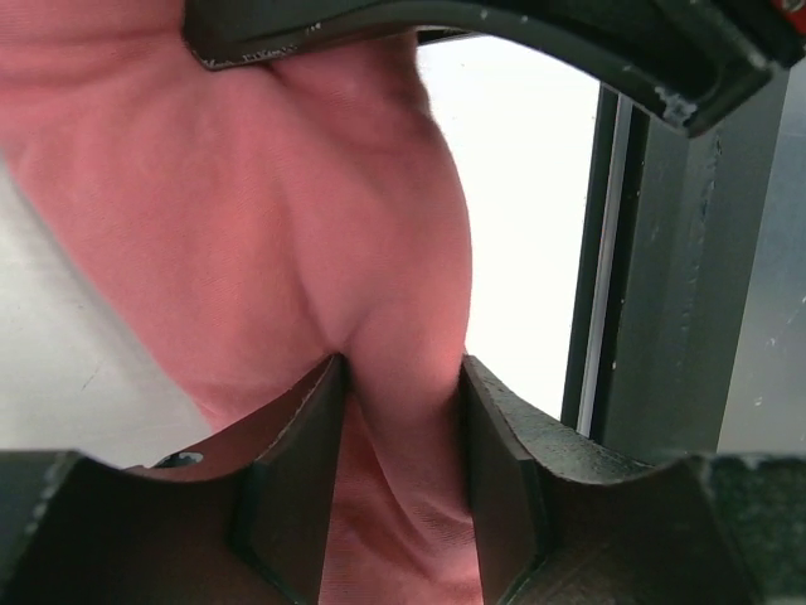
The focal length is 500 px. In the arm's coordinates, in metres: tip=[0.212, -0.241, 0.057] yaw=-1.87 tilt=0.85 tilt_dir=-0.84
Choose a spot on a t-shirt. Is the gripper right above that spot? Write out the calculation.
T-shirt: pixel (314, 214)
Where the gripper would land: (401, 367)
Offset right in the picture ≈ -0.026 m
Offset up in the picture ≈ 0.045 m
Picture right, in the arm's axes = (cos(yaw), sin(yaw)) = (cos(-1.87), sin(-1.87)) = (-0.295, -0.956)
Picture up, in the arm's axes = (-sin(yaw), cos(yaw)) = (0.956, -0.295)
Move = offset right × picture right + offset up × picture up = -0.026 × (-0.295, -0.956) + 0.045 × (0.956, -0.295) = (0.051, 0.012) m
Target = tip + move = (0.212, -0.241) + (0.051, 0.012) = (0.263, -0.229) m
Length of the move = √(0.051² + 0.012²) = 0.052 m
Lined up (within 0.02 m)? 0.052 ≥ 0.02, so no
